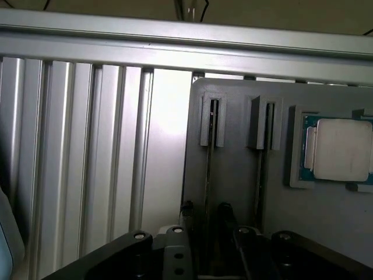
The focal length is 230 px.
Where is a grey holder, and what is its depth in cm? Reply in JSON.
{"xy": [233, 175], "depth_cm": 17.2}
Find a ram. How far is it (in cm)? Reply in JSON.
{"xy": [208, 169], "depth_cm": 16.8}
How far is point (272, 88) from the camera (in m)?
0.171
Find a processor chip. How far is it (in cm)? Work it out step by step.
Location: (341, 149)
Edges: (336, 181), (339, 119)
Size in pixels = √((339 − 336)² + (181 − 119)²) = 62 px
True size ≈ 4.3 cm
Distance from the camera = focal length × true size ÷ size in pixels = 230 × 4.3 ÷ 62 = 16.0 cm
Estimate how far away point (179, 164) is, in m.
0.180
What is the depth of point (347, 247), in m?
0.169
